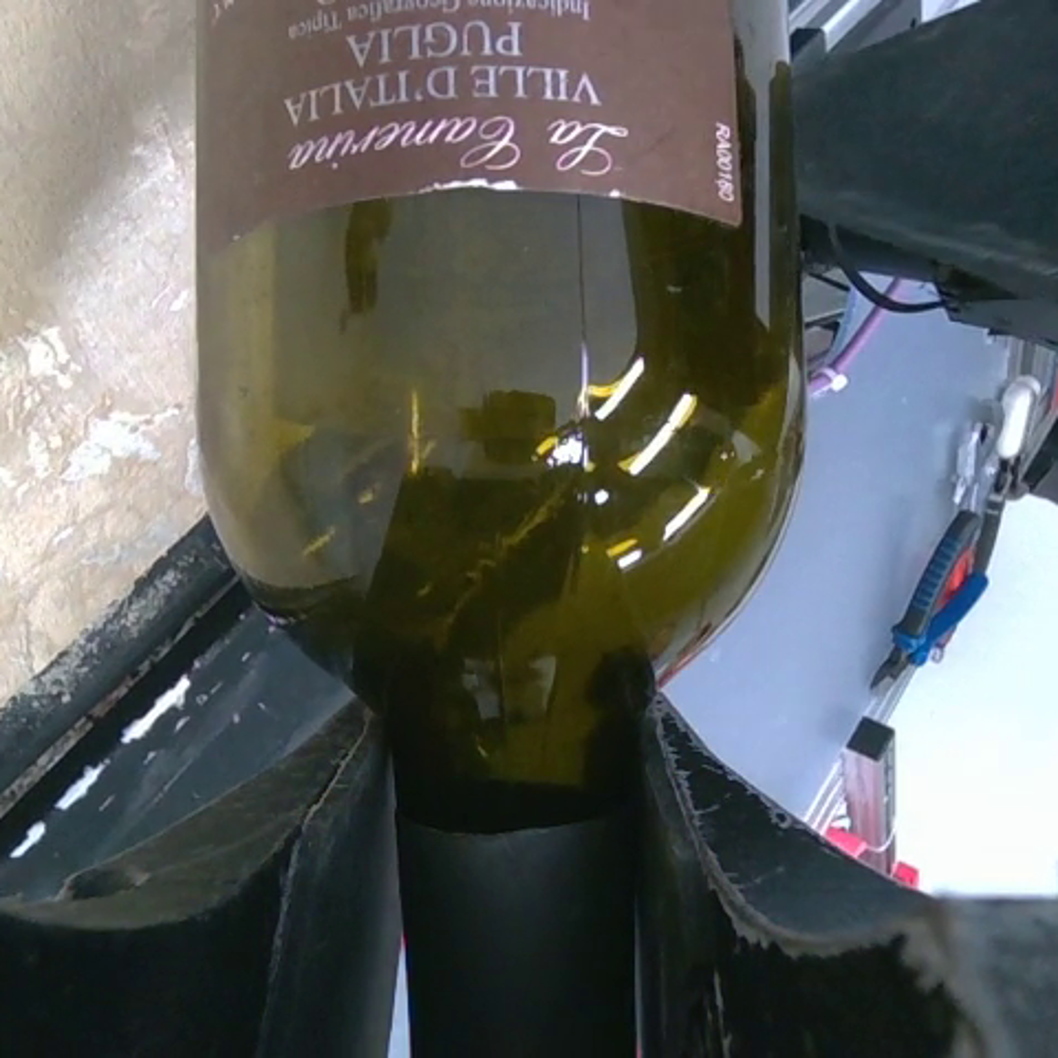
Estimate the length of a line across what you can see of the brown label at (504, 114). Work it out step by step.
Real size ≈ 5.6 cm
Edges: (201, 125), (734, 107)
Size in the image = sqrt((734 - 201)^2 + (125 - 107)^2) = 533 px
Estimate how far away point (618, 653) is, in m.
0.100
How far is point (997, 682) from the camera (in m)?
2.081
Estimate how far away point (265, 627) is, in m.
0.237
